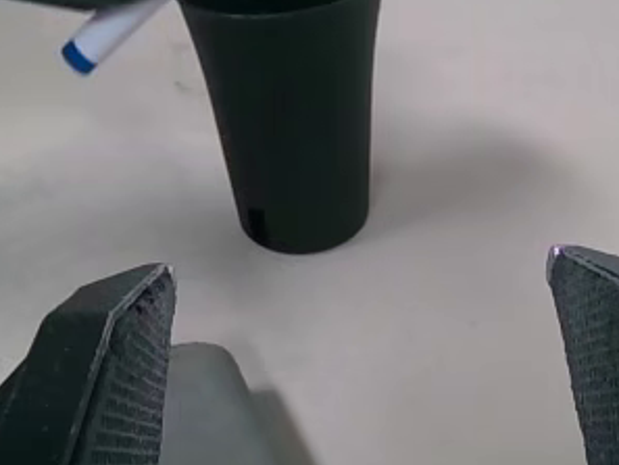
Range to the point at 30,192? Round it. Approximately 40 centimeters.
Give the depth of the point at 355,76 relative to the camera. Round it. The depth is 31 centimeters.
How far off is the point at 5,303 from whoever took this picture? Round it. The depth is 34 centimeters.
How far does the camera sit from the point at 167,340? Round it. Depth: 10 centimeters.
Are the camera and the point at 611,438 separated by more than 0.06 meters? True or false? true
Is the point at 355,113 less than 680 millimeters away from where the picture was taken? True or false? true
